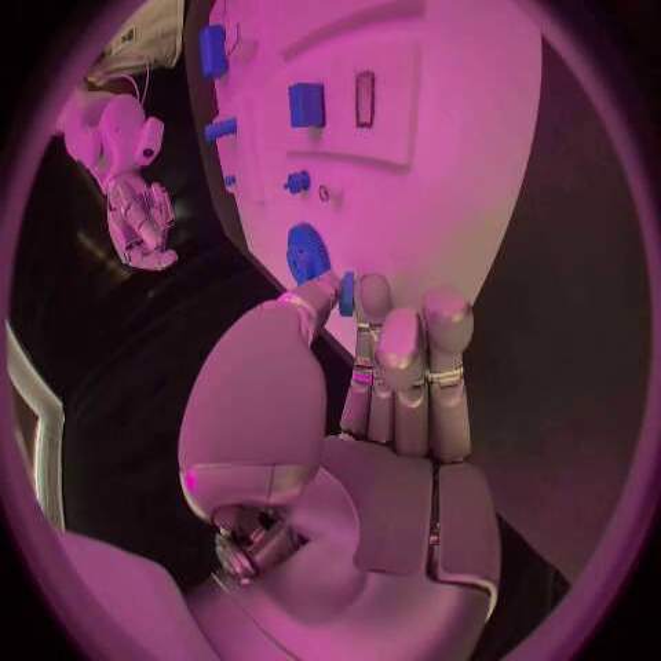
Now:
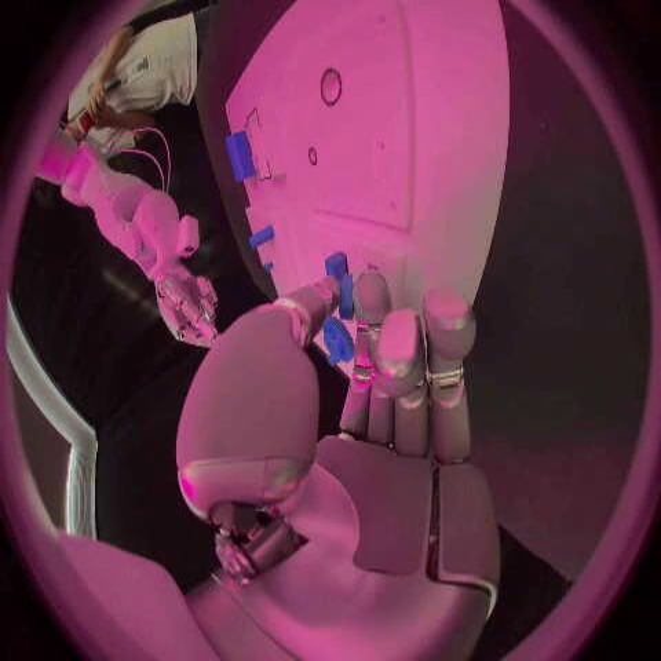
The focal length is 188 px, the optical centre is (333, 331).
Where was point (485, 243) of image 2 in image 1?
moved
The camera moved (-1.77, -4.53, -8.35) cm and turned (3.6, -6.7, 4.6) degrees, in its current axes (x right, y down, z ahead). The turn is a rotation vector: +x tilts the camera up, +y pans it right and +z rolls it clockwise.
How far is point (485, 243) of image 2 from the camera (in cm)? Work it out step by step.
Same point in image 1: it moved, so can't triangulate
Depth by eye: about 8.2 cm
